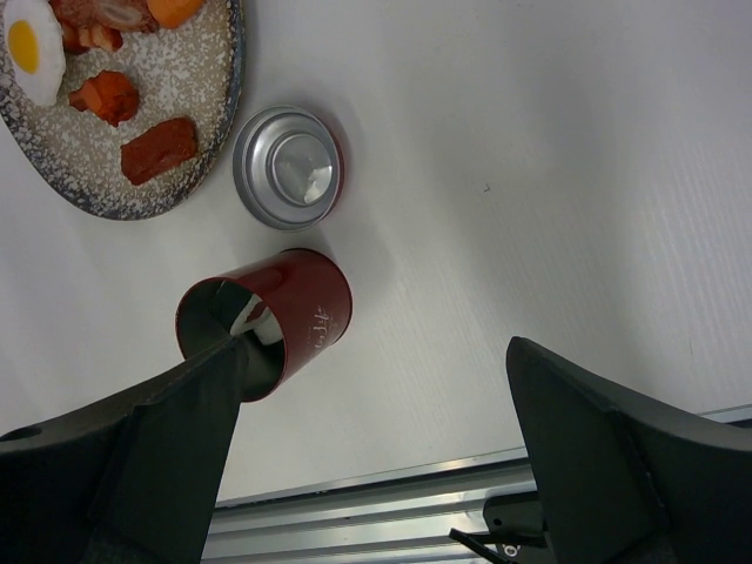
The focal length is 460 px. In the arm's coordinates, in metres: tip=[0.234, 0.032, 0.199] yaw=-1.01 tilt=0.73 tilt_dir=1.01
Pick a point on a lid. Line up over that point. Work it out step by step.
Lid: at (286, 159)
Going straight down, the gripper lands at: (476, 256)
Error right in the picture ≈ -0.146 m
Error up in the picture ≈ 0.070 m
Picture right, in the arm's axes = (cos(yaw), sin(yaw)) = (cos(-1.01), sin(-1.01)) = (0.532, -0.847)
Picture up, in the arm's axes = (-sin(yaw), cos(yaw)) = (0.847, 0.532)
Move = error right · picture right + error up · picture up = -0.146 · (0.532, -0.847) + 0.070 · (0.847, 0.532) = (-0.018, 0.161) m
Target = tip + move = (0.234, 0.032) + (-0.018, 0.161) = (0.216, 0.193) m
Distance to move = √((-0.018)² + 0.161²) = 0.162 m
Lined up already (within 0.02 m)? 0.162 ≥ 0.02, so no
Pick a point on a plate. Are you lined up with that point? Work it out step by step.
Plate: at (183, 69)
Going straight down, the gripper lands at: (476, 256)
Error right in the picture ≈ -0.227 m
Error up in the picture ≈ 0.139 m
Picture right, in the arm's axes = (cos(yaw), sin(yaw)) = (cos(-1.01), sin(-1.01)) = (0.532, -0.847)
Picture up, in the arm's axes = (-sin(yaw), cos(yaw)) = (0.847, 0.532)
Move = error right · picture right + error up · picture up = -0.227 · (0.532, -0.847) + 0.139 · (0.847, 0.532) = (-0.003, 0.266) m
Target = tip + move = (0.234, 0.032) + (-0.003, 0.266) = (0.231, 0.298) m
Distance to move = √((-0.003)² + 0.266²) = 0.266 m
Lined up (within 0.02 m)? 0.266 ≥ 0.02, so no
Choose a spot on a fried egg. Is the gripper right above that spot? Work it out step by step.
Fried egg: at (32, 29)
Going straight down, the gripper lands at: (476, 256)
Error right in the picture ≈ -0.353 m
Error up in the picture ≈ 0.175 m
Picture right, in the arm's axes = (cos(yaw), sin(yaw)) = (cos(-1.01), sin(-1.01)) = (0.532, -0.847)
Picture up, in the arm's axes = (-sin(yaw), cos(yaw)) = (0.847, 0.532)
Move = error right · picture right + error up · picture up = -0.353 · (0.532, -0.847) + 0.175 · (0.847, 0.532) = (-0.040, 0.392) m
Target = tip + move = (0.234, 0.032) + (-0.040, 0.392) = (0.194, 0.424) m
Distance to move = √((-0.040)² + 0.392²) = 0.394 m
Lined up (within 0.02 m)? 0.394 ≥ 0.02, so no
